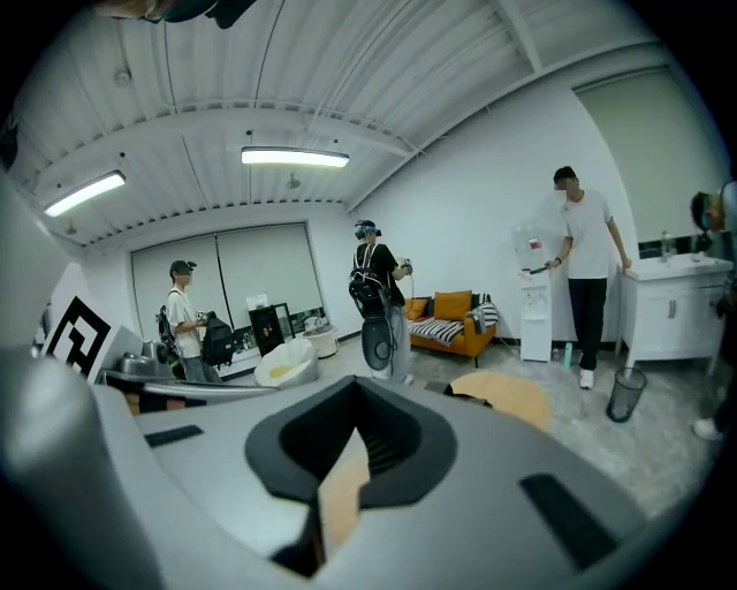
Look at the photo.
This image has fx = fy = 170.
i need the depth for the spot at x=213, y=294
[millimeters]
2310 mm.
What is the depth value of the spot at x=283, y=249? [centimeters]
291.5 cm.
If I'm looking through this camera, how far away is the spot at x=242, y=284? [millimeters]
2557 mm.
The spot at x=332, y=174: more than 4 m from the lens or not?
No.
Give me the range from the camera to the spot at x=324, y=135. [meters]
1.478 m.
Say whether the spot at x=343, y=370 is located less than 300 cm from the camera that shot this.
Yes.
